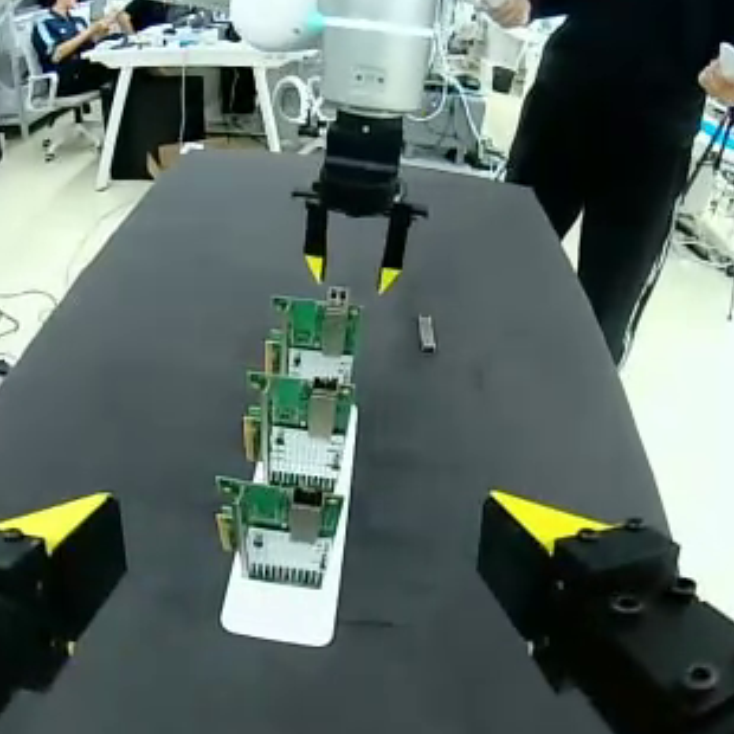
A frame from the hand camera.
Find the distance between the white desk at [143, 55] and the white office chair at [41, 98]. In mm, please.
1193
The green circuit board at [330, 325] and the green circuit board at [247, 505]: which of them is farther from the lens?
green circuit board at [330, 325]
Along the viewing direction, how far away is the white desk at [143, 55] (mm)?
2050
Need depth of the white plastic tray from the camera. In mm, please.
315
